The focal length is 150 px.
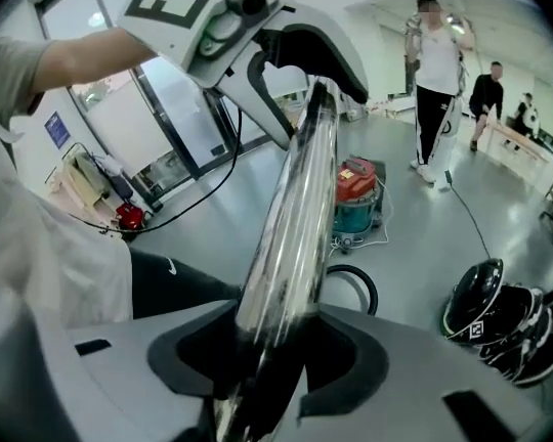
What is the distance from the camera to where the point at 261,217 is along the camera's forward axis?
136.9cm

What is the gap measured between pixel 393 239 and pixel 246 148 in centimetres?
261.8

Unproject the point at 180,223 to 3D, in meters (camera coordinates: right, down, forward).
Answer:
(-1.154, 0.024, 1.682)

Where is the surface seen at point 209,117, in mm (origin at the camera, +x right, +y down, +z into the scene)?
(-1033, -1653, 2071)

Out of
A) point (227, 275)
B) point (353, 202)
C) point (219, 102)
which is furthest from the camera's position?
point (219, 102)

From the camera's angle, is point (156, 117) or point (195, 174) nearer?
point (156, 117)

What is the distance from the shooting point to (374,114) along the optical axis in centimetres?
284.2

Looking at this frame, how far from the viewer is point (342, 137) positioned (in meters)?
2.192

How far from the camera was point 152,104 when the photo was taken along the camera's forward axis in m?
1.510

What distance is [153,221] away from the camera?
6.474 feet

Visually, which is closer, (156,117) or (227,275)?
(227,275)

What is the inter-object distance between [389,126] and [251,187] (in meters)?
2.728

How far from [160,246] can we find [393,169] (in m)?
2.685

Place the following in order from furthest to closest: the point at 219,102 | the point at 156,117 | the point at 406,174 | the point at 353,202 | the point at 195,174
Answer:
1. the point at 195,174
2. the point at 219,102
3. the point at 156,117
4. the point at 406,174
5. the point at 353,202

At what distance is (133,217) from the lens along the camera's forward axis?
5.493 ft

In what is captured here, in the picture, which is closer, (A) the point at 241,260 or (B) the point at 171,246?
(A) the point at 241,260

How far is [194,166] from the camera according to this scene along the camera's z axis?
2.357 metres

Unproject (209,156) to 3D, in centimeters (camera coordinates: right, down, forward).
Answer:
(-113.3, -112.3, 241.6)

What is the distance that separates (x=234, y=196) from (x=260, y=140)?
1556mm

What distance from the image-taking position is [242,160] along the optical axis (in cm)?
248.3

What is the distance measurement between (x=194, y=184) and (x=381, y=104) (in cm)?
459.4

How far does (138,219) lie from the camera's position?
1729mm

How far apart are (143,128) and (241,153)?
1651 millimetres
